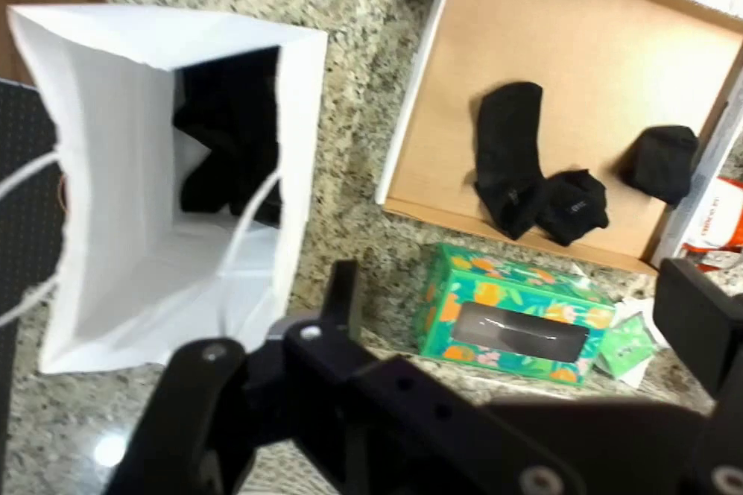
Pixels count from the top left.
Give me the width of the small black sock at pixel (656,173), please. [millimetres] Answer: I'd estimate 79 mm.
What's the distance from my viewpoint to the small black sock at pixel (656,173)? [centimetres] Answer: Roughly 69.3 cm.
